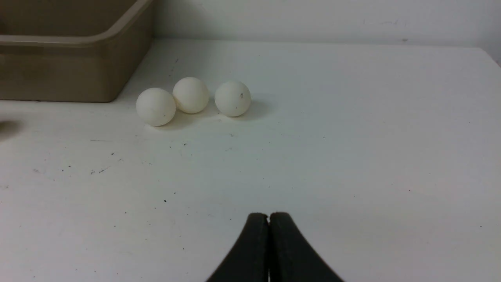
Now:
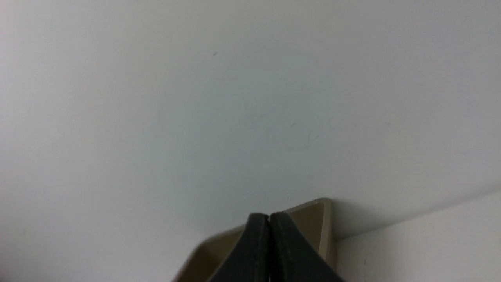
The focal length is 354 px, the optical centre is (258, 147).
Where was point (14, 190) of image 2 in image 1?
out of view
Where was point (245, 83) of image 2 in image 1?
out of view
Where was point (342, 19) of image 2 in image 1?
out of view
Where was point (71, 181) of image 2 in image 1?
out of view
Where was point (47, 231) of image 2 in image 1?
out of view
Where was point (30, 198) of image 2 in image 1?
out of view
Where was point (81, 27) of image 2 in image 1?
out of view
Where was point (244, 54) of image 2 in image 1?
out of view
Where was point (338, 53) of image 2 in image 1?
out of view
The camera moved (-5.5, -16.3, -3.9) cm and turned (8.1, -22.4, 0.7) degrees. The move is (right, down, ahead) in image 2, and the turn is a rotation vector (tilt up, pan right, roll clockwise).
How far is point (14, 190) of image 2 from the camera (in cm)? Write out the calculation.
Same point in image 1: out of view, so can't triangulate
Depth by eye ≈ 70.7 cm
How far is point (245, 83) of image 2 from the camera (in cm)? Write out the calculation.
Same point in image 1: out of view, so can't triangulate
Depth by eye ≈ 52.3 cm
